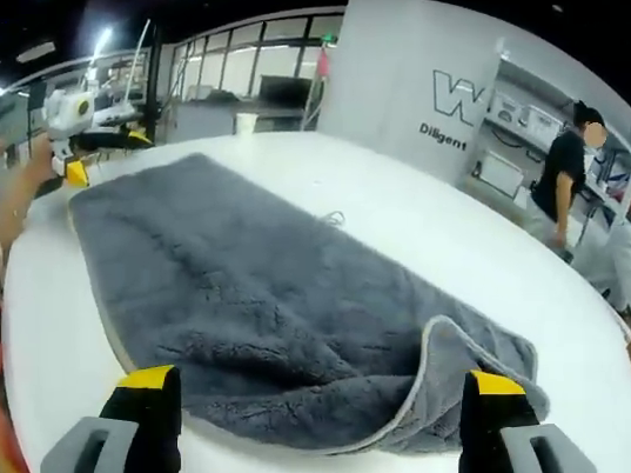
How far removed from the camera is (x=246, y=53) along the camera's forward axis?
365.9cm

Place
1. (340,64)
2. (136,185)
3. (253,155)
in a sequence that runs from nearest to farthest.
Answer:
1. (136,185)
2. (253,155)
3. (340,64)

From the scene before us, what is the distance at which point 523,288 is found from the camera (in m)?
0.34

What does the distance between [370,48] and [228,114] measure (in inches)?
65.79

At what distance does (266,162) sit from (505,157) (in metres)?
2.45

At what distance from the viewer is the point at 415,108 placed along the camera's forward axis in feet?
7.31

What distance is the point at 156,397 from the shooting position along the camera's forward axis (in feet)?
0.21

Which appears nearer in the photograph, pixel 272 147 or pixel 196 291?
pixel 196 291

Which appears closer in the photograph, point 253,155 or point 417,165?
point 253,155

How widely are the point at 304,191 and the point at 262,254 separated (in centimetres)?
21.9

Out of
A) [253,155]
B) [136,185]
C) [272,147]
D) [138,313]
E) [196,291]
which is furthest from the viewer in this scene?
[272,147]

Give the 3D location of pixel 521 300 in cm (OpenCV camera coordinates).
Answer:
(35.4, 9.9, 30.9)

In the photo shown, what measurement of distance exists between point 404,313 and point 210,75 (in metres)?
5.80

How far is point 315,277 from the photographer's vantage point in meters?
0.26

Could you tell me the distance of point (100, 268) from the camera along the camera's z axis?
19.4 centimetres

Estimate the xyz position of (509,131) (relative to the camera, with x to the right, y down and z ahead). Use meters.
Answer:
(1.556, -0.901, 1.429)

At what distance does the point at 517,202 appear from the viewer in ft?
5.29

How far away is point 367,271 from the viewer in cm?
28.5

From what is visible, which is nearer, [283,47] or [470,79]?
[470,79]

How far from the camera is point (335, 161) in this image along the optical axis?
711 mm

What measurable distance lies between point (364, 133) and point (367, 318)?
105.19 inches

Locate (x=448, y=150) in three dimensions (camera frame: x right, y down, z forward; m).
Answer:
(1.358, -0.920, 2.204)

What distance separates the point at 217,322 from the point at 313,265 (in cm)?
12.6
